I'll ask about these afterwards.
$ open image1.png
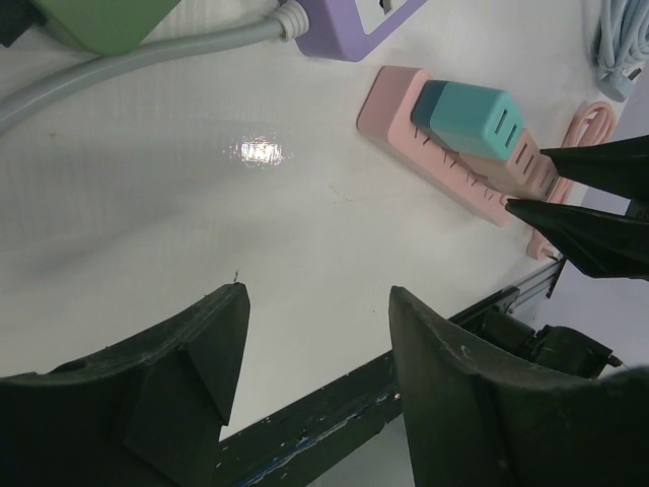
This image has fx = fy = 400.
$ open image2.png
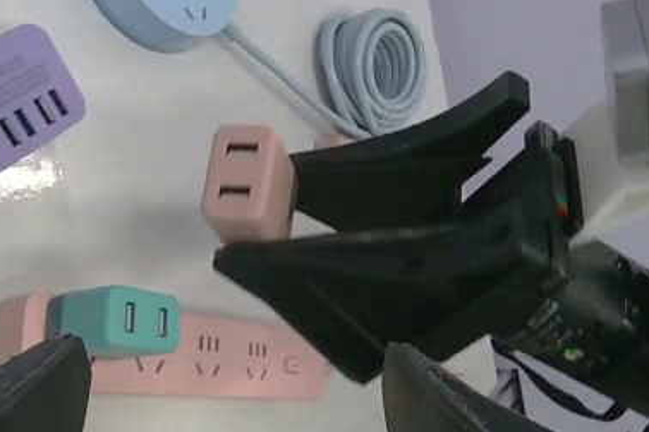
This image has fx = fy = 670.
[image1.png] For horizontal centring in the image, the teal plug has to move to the left.
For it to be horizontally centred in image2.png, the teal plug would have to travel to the right.
